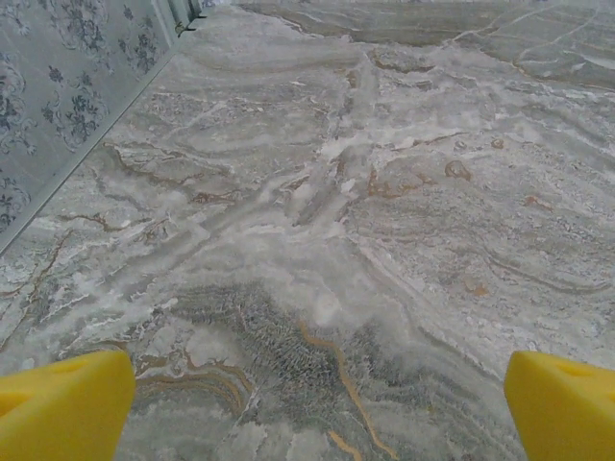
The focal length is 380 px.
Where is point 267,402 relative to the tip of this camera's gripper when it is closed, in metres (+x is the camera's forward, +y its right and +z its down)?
(0.051, -0.018, 0.031)

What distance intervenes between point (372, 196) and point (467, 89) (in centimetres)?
11.9

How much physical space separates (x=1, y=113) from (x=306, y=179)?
23.4cm

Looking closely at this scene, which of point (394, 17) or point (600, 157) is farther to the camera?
point (394, 17)

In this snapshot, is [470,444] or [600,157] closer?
[470,444]

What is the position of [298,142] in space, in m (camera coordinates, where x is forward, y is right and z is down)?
(0.238, -0.009, -0.056)

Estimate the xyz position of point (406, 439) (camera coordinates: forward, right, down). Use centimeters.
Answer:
(13.2, 3.3, 7.4)

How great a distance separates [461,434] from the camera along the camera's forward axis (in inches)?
5.16

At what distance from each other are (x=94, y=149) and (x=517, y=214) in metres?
0.265

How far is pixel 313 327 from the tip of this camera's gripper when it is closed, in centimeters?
6.9

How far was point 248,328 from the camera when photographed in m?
0.164

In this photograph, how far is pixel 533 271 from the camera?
0.548ft

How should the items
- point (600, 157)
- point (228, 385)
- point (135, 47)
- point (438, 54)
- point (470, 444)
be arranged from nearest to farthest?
point (470, 444) → point (228, 385) → point (600, 157) → point (438, 54) → point (135, 47)

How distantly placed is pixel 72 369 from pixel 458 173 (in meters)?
0.195

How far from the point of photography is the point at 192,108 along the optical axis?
27.5 cm

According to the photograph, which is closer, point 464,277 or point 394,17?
point 464,277

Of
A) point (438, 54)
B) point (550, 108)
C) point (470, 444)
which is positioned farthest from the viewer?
point (438, 54)

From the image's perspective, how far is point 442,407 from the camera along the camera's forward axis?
137 millimetres

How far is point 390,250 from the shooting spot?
0.182 meters

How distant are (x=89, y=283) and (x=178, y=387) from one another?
0.252 feet

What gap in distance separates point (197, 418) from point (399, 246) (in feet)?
0.375

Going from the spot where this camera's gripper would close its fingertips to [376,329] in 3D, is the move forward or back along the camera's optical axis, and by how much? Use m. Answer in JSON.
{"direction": "forward", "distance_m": 0.065}

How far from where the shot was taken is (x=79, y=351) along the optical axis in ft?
0.541

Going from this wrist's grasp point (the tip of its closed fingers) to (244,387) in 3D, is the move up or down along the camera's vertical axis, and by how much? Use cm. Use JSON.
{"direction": "down", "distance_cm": 2.7}

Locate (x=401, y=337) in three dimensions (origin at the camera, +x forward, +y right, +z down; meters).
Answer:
(0.155, 0.037, 0.044)

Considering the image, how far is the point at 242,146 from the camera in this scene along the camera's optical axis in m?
0.242

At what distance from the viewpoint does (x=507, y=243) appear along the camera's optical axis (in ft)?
0.581
